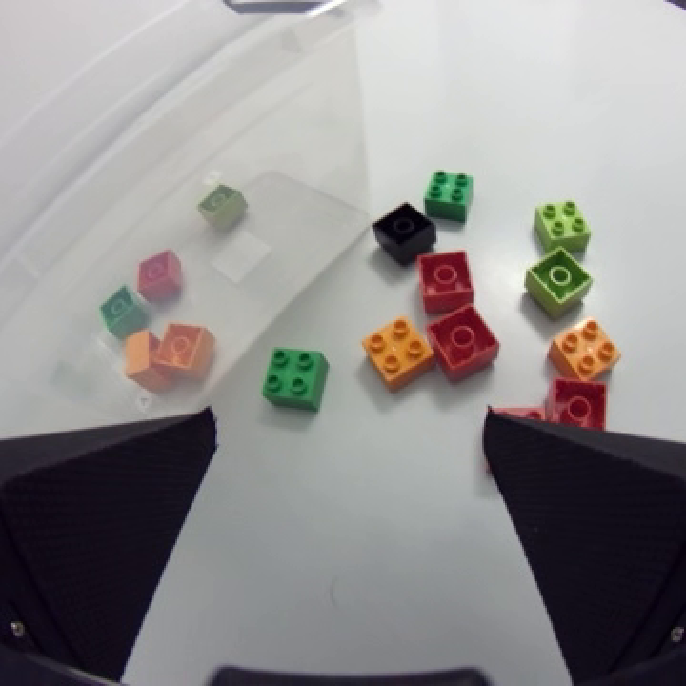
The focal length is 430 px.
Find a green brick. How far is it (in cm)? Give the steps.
Location: (294, 374)
Opposite edges: (265, 372), (325, 384)
Size in the image = √((325 − 265)² + (384 − 372)²) = 61 px
Actual size ≈ 3.7 cm
Depth = focal length × actual size / size in the image = 430 × 3.7 / 61 = 26.1 cm
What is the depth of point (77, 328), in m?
0.167
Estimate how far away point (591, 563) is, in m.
0.056
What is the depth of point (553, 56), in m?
0.413
